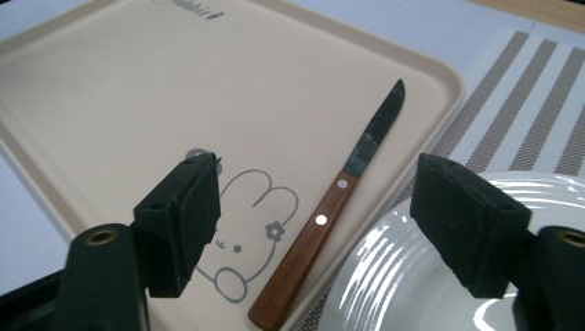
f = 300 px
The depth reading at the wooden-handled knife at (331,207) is 6.7 in.
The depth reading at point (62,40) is 12.2 in.
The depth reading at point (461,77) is 8.8 in.
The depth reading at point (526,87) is 9.1 in.
